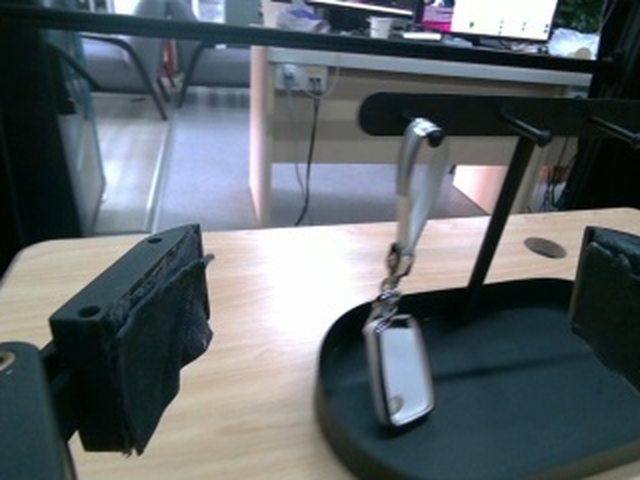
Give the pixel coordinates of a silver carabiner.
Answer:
(415,181)

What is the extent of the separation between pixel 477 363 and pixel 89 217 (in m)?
1.498

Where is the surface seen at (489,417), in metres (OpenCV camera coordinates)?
(0.113, 0.118, 0.282)

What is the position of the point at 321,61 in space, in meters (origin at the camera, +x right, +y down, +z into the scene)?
(0.006, -0.588, 1.426)

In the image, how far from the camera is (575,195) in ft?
4.961

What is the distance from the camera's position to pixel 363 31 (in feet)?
5.328

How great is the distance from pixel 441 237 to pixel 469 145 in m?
1.307

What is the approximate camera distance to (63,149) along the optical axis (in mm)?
1231

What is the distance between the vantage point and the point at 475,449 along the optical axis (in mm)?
261

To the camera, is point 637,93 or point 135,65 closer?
point 637,93

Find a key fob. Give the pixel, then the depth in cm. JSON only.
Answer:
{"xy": [401, 369], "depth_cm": 27.0}

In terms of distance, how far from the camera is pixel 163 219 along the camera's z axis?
1.833 metres

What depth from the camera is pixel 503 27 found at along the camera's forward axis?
1.813 m

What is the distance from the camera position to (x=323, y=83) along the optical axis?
4.798ft

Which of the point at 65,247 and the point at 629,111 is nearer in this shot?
the point at 629,111

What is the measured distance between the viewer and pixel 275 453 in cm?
25.5

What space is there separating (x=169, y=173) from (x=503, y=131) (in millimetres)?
2201

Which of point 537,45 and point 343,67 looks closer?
point 343,67

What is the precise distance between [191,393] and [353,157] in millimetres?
1418
